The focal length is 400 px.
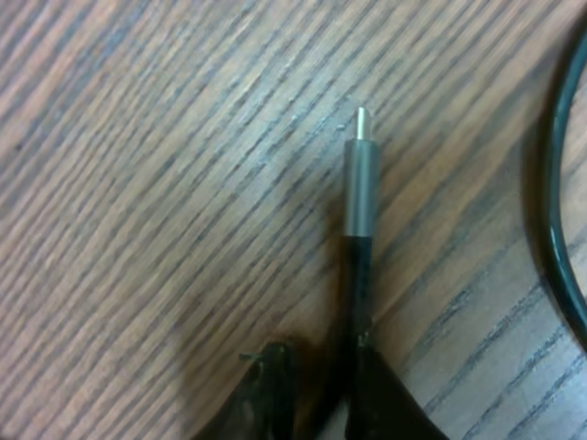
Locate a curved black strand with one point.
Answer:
[557, 247]

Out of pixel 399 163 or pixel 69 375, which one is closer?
pixel 399 163

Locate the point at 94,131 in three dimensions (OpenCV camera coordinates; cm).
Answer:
(-5.1, -2.3, 10.6)

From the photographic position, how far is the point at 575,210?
0.085m

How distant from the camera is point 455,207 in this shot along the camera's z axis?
0.090m

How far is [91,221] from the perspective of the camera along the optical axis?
4.27 inches

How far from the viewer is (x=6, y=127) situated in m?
0.111

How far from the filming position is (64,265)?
0.111m

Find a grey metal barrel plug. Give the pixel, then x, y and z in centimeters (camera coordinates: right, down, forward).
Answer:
(358, 183), at (1.6, -0.9, 9.3)

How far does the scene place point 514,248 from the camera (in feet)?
0.289

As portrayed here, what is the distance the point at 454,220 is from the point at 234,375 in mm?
68

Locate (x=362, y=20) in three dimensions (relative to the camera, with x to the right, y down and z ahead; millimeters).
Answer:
(16, -47, 91)

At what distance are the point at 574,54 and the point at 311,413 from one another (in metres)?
0.105

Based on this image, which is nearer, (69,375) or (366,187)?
(366,187)

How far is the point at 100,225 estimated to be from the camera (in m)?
0.108

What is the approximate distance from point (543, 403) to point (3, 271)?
144 millimetres

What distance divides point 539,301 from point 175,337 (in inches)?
3.58

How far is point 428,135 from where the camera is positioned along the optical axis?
0.090m
